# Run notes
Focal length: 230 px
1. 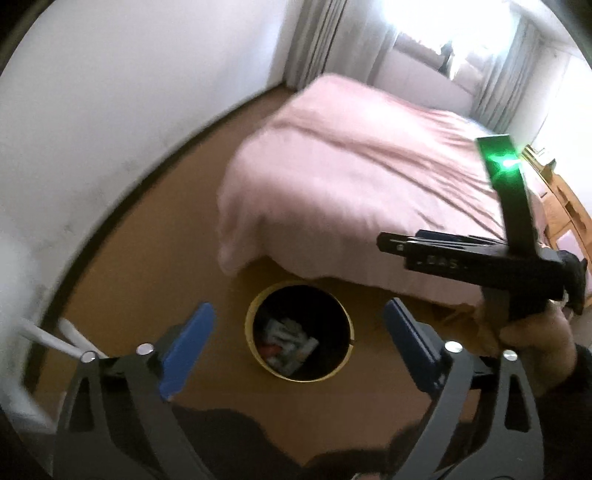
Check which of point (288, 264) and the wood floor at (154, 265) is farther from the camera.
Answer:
wood floor at (154, 265)
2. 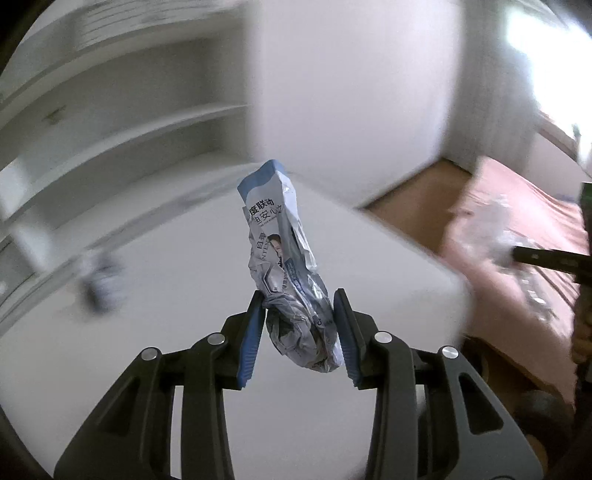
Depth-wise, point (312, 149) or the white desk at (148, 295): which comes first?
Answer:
white desk at (148, 295)
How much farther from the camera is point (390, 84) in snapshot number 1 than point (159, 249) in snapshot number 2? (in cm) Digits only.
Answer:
179.9
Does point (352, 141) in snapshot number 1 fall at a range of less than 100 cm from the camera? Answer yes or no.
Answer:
Yes
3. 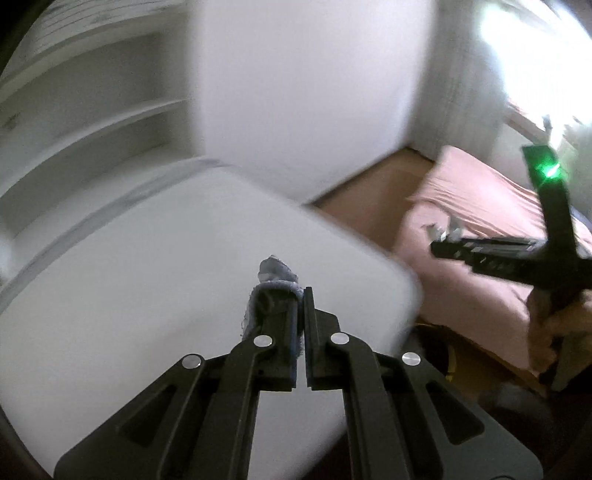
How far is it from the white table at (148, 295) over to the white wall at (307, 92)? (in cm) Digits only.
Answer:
90.7
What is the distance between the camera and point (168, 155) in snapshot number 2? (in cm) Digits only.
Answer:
42.2
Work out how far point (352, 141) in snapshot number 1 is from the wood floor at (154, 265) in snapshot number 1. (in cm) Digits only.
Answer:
85.7
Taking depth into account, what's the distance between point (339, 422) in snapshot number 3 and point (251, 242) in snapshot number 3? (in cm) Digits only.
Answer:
20.5
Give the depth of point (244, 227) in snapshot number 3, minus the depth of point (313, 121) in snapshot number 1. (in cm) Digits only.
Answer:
-48.4
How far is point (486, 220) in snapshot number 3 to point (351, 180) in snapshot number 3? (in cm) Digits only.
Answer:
111.3
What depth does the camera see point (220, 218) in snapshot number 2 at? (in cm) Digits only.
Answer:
30.5
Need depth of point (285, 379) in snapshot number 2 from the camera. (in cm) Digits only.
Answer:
16.0
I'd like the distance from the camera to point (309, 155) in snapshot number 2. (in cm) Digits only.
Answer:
82.9
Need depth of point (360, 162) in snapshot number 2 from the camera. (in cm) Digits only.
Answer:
111.5
